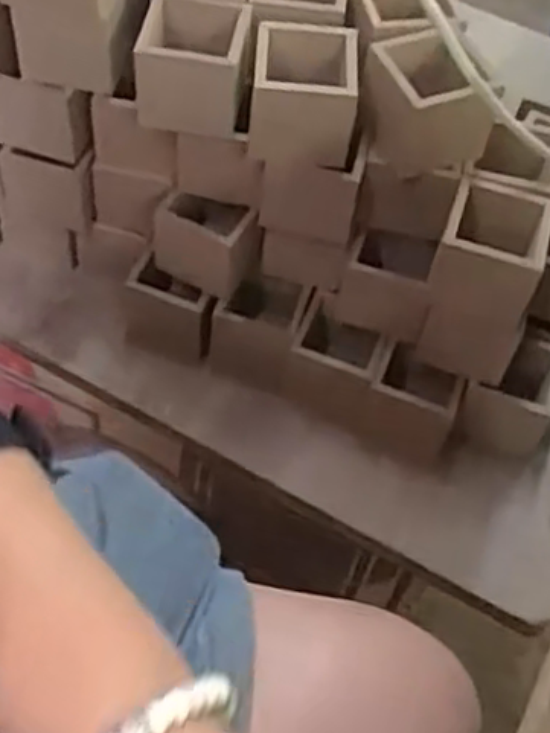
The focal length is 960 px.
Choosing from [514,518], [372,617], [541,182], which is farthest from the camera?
[514,518]

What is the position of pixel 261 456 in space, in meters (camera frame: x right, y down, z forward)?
(-0.010, 0.063, 0.690)

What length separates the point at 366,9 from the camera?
60.4 centimetres

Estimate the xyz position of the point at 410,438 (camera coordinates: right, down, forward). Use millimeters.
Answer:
(94, 49, 680)

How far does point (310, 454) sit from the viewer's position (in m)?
0.690

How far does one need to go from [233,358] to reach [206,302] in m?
0.046

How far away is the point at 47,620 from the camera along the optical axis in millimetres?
268

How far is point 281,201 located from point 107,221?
0.150 metres

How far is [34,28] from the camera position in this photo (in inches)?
23.12

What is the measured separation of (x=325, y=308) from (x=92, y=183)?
19.3 centimetres

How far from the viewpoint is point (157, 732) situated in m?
0.251

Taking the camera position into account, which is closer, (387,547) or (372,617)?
(372,617)

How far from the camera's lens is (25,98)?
628 mm

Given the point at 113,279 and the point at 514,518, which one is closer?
the point at 514,518

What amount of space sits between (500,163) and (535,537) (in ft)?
0.847

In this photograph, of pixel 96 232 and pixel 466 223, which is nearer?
pixel 466 223

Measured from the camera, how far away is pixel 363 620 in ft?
1.699

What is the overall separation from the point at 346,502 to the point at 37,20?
37.8 centimetres

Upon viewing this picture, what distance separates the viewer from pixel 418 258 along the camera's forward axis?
0.658 meters

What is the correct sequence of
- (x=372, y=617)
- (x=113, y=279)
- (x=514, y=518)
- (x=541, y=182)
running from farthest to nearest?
1. (x=113, y=279)
2. (x=514, y=518)
3. (x=541, y=182)
4. (x=372, y=617)

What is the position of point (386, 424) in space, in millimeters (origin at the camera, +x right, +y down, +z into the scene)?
(77, 39, 676)

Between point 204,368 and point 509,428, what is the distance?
0.229 metres

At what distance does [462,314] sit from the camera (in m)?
0.625
